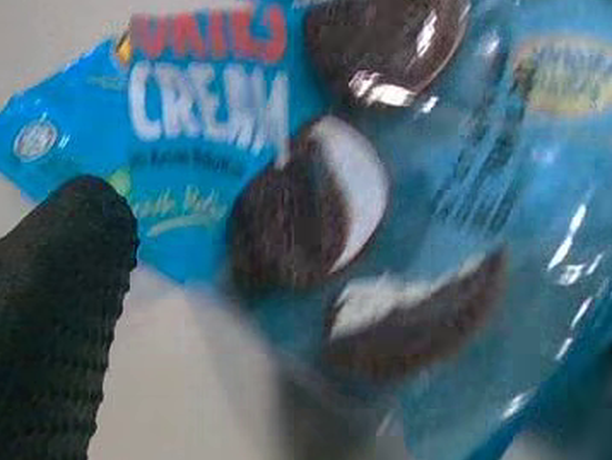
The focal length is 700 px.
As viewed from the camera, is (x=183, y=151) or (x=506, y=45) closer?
(x=506, y=45)

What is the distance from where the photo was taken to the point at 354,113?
0.116m

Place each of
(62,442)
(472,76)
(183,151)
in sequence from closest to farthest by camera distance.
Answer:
1. (62,442)
2. (472,76)
3. (183,151)

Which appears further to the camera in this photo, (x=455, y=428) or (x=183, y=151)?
(x=183, y=151)

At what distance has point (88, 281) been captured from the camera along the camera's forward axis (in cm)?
8.2

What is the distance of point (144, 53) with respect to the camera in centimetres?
15.9

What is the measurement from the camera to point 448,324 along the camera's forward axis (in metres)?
0.087

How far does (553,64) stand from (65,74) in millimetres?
150

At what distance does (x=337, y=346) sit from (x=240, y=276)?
2.7 cm

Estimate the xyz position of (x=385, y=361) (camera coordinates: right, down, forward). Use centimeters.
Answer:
(1.0, 1.7, 9.2)

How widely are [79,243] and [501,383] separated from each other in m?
0.051

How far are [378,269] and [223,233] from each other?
0.047m

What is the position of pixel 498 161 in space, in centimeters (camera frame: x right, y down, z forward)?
(2.6, -0.9, 9.3)

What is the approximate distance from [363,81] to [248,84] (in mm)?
28

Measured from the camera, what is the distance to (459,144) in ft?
0.326

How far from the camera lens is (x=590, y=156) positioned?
3.25 inches

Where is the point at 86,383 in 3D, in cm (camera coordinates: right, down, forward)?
(-2.5, 1.7, 8.1)

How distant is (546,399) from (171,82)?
10.6 centimetres

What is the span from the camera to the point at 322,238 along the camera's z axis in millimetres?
110

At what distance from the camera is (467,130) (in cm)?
10.0

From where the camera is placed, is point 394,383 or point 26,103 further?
point 26,103

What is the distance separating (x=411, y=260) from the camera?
9.6cm

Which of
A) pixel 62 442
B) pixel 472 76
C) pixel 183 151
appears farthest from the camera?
pixel 183 151
